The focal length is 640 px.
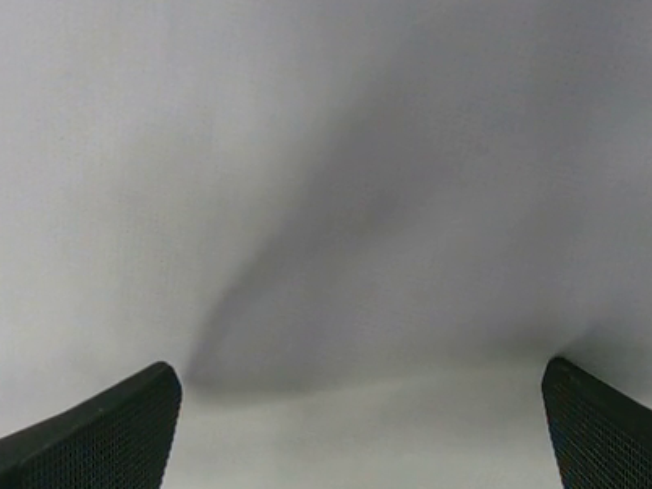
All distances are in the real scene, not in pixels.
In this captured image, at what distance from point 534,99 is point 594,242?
33mm

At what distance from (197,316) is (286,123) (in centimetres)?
5.6

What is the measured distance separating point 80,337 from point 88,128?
0.058 m

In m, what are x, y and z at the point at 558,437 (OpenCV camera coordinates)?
(0.051, 0.042, 0.132)

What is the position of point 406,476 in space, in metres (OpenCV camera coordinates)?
(0.022, 0.063, 0.166)

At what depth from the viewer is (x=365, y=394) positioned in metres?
0.159

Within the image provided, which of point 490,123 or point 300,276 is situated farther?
point 300,276

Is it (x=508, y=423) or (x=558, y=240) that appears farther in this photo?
(x=508, y=423)

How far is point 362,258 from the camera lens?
0.474 feet

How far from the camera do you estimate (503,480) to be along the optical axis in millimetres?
159

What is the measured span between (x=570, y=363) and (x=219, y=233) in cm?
8.5

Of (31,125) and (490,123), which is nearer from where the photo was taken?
(490,123)

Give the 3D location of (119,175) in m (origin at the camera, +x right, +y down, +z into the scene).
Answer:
(-0.047, -0.016, 0.152)

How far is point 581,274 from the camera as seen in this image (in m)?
0.133

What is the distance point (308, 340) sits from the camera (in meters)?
0.157

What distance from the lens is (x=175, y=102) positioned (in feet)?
0.465

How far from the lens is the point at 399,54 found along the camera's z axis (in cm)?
12.6

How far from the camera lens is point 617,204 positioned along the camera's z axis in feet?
0.412

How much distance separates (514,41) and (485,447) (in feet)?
0.319

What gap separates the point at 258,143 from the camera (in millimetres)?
140

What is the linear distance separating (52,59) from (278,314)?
2.94 inches
